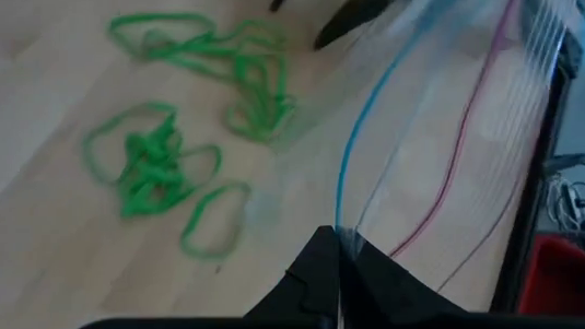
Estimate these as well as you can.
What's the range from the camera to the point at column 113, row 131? 9.8 inches
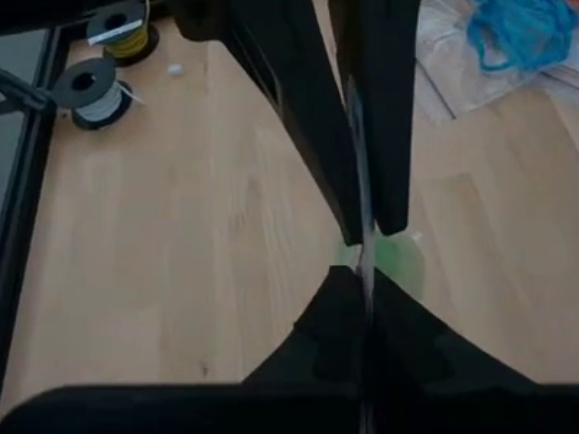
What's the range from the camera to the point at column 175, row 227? 16.0 inches
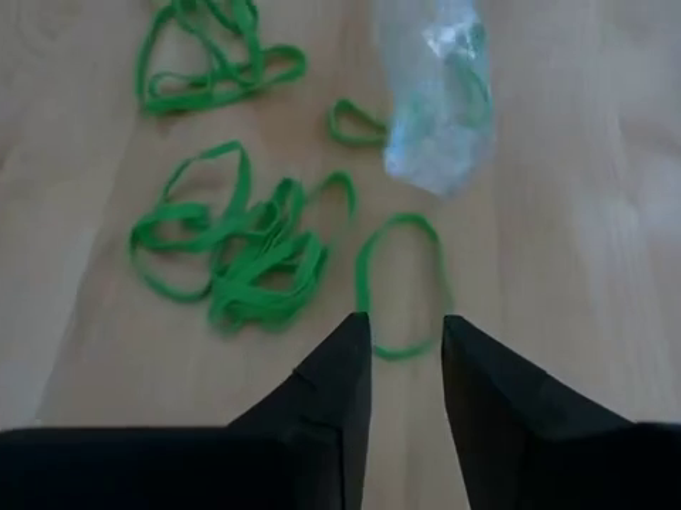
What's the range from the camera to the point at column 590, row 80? 11.0 inches
